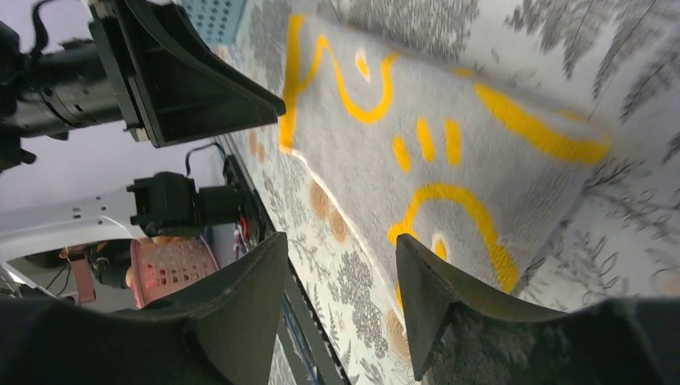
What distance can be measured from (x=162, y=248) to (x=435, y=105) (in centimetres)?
81.3

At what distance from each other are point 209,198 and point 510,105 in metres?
0.46

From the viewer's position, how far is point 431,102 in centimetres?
18.3

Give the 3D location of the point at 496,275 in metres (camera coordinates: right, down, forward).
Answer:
(0.073, 0.037, 0.165)

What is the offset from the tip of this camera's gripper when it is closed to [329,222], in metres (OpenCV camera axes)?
(-0.011, 0.006, 0.164)

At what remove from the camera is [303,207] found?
361 mm

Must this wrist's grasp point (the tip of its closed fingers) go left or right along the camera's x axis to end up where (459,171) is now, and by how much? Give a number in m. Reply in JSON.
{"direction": "right", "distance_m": 0.059}

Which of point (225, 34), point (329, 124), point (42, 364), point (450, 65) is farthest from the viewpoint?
point (225, 34)

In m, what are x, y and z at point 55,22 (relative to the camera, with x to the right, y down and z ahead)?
(-0.464, -0.283, 0.557)

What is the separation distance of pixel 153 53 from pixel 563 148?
0.24 metres

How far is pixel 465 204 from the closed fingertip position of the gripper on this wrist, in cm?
6.8

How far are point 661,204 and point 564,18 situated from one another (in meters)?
0.07

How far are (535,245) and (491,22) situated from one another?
101 mm

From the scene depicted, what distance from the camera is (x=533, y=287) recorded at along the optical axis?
0.15m

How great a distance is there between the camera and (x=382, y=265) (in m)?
0.24

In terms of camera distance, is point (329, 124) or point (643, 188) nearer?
point (643, 188)

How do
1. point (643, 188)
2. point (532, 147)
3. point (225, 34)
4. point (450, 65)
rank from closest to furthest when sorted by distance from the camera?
point (643, 188) → point (532, 147) → point (450, 65) → point (225, 34)

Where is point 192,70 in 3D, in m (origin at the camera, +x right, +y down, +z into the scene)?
(-0.104, -0.087, 0.237)

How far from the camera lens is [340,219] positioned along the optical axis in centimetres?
29.7

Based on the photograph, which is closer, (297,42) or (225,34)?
(297,42)

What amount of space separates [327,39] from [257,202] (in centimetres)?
30.4

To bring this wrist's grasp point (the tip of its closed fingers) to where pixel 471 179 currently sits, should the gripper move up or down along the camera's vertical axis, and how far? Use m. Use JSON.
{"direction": "up", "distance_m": 0.026}

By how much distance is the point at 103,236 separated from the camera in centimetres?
45.4

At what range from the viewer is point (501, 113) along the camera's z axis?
151mm

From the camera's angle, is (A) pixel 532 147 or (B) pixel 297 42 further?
(B) pixel 297 42

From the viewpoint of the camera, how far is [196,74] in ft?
0.78

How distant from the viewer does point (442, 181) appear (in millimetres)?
185
